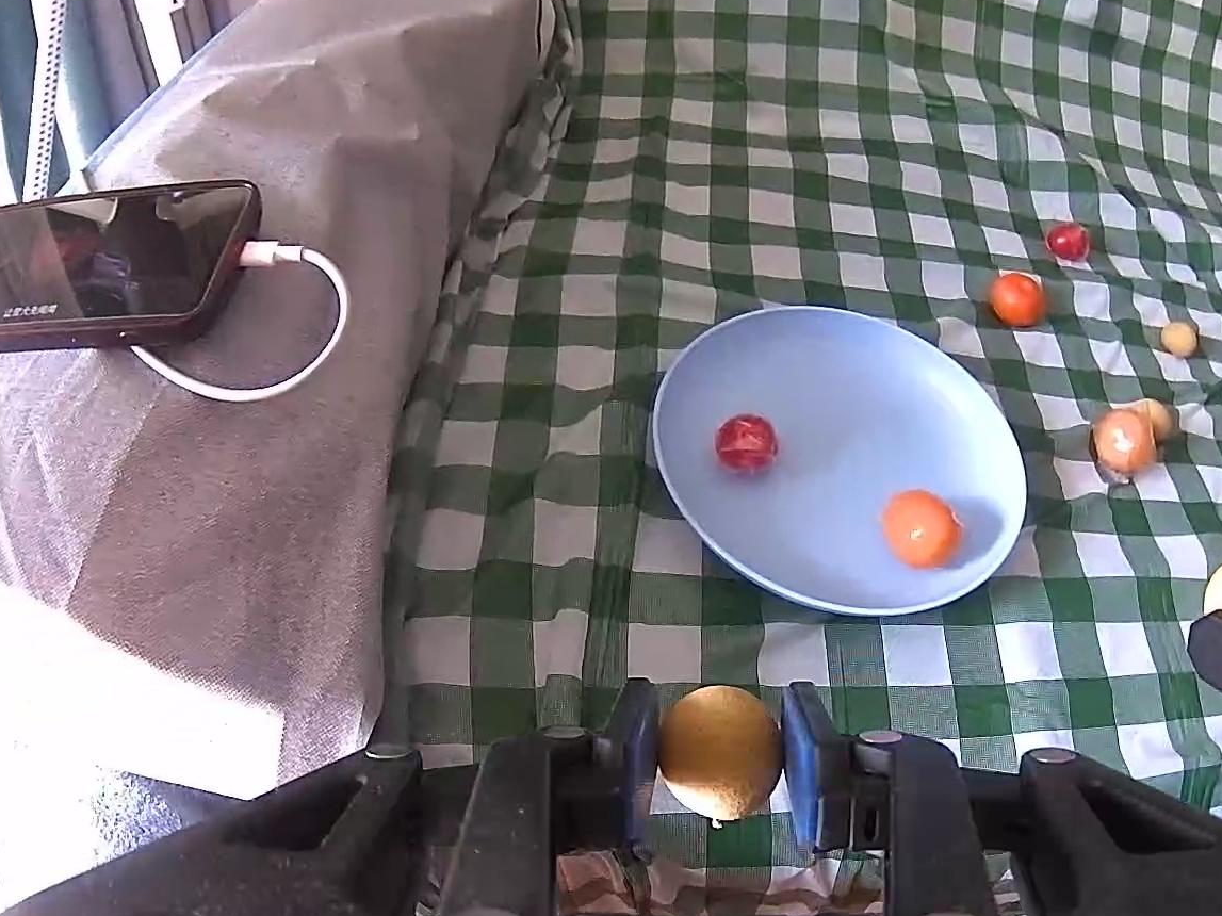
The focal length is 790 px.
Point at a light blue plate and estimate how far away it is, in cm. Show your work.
Location: (874, 414)
Endpoints: (666, 375), (1010, 547)
Size in the image = sqrt((1010 - 666)**2 + (547 - 375)**2) = 385 px
Physical size ~ 19.8 cm
Depth = focal length * physical size / size in the image = 790 * 19.8 / 385 = 40.6 cm
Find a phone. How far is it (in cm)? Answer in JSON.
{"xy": [140, 265], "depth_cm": 21.3}
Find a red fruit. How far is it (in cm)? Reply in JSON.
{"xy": [744, 443], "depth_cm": 38.6}
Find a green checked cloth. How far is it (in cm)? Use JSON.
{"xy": [862, 44], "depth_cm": 58.6}
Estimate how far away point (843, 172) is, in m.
0.570
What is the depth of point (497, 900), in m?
0.063
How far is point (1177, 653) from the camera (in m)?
0.380
